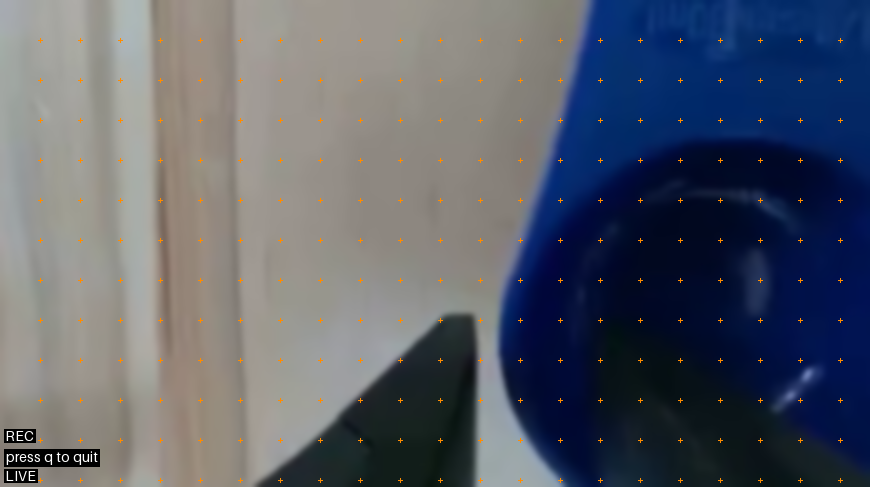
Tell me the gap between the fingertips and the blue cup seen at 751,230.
32 millimetres.
